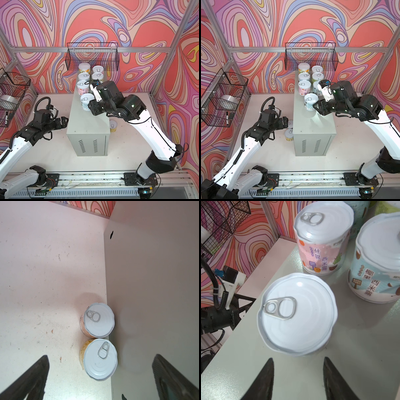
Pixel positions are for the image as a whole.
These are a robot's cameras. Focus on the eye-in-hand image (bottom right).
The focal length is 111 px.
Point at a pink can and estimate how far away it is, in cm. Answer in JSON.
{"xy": [323, 240], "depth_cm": 13.1}
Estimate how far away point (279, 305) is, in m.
0.111
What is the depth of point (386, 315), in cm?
13.9
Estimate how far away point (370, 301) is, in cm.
14.8
